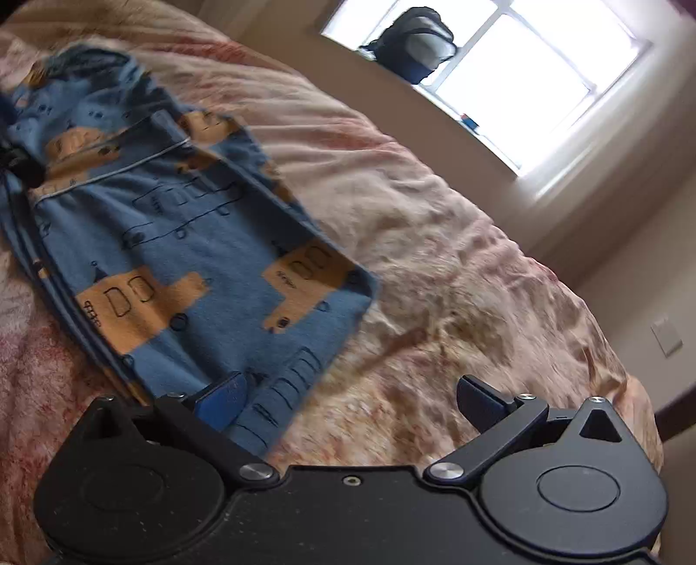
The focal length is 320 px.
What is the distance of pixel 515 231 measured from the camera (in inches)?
54.64

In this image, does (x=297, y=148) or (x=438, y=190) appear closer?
(x=297, y=148)

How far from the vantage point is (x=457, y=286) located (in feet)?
0.994

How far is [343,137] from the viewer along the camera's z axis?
349 millimetres

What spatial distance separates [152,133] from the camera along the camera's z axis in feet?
0.632

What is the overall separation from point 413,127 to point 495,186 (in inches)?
18.95

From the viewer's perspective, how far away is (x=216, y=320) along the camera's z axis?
157 mm

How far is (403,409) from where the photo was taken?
0.652 feet

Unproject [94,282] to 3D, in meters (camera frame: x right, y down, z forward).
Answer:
(-0.129, -0.008, 0.124)

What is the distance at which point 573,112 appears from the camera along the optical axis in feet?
4.772

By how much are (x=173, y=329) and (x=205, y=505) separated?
11.9 centimetres

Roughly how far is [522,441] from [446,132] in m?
1.555

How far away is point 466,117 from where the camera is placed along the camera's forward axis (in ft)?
4.889

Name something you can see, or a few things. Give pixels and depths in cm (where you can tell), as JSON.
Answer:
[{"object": "dark backpack", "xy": [413, 44], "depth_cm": 118.0}, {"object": "light switch", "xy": [667, 335]}]

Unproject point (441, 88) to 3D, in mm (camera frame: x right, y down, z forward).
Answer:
(536, -1294, 1642)

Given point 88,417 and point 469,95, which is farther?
point 469,95

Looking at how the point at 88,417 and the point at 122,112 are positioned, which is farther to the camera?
the point at 122,112

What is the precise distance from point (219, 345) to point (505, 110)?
7.172ft
